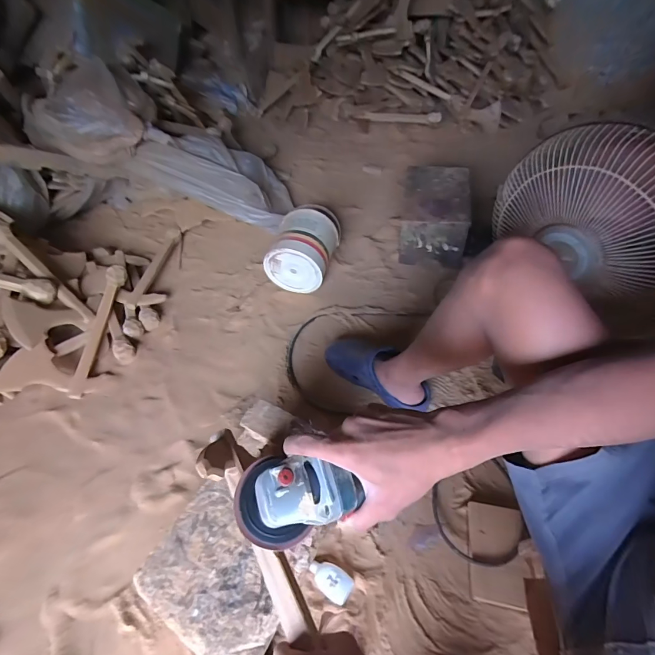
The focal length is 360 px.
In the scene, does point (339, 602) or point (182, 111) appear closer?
point (339, 602)

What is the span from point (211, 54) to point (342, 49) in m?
0.71

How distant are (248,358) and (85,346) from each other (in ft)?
1.37

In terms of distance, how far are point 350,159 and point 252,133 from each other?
17.72 inches

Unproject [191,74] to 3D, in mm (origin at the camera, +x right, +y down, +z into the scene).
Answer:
(-608, -1130, 1620)

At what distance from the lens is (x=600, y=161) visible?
48.8 cm

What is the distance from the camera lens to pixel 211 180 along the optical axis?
116.5cm

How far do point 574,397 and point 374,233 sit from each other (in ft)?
3.30

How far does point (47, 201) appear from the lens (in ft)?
3.99

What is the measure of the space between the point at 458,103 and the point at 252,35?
1.04m

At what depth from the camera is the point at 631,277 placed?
51.9 cm

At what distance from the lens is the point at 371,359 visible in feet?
2.71

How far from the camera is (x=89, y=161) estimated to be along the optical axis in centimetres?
108.1

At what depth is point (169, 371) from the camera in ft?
3.08

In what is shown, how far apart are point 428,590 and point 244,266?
96.6 centimetres

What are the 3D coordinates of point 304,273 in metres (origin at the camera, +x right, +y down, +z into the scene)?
(-0.067, -0.156, 1.044)

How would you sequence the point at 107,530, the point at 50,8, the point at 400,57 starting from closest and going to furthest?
the point at 107,530 → the point at 50,8 → the point at 400,57

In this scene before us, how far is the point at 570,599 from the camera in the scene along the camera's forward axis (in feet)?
1.20

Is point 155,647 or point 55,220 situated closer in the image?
point 155,647

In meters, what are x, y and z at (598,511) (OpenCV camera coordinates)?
(0.270, 0.183, 0.362)

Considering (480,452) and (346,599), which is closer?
(480,452)

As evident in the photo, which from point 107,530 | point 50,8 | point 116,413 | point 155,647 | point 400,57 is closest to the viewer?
point 155,647

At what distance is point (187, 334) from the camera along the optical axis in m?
1.02
